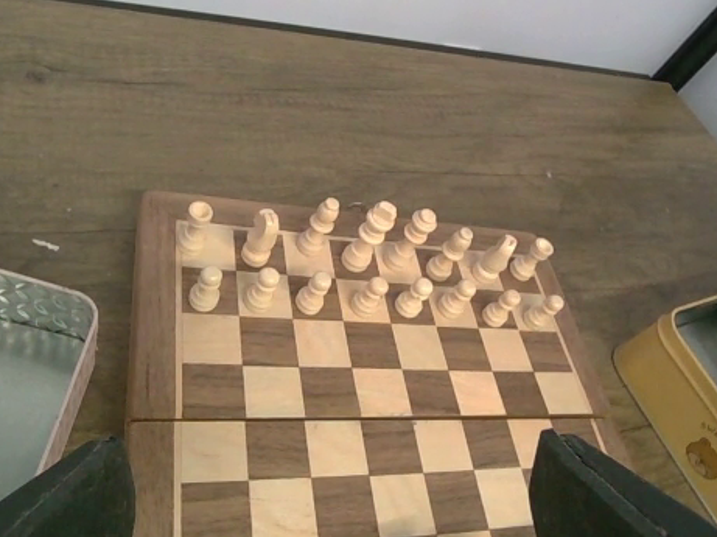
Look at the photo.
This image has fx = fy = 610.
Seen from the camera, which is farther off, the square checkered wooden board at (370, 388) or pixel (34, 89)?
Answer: Pixel (34, 89)
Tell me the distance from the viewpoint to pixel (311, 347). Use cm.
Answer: Roughly 33.7 cm
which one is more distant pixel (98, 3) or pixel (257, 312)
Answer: Pixel (98, 3)
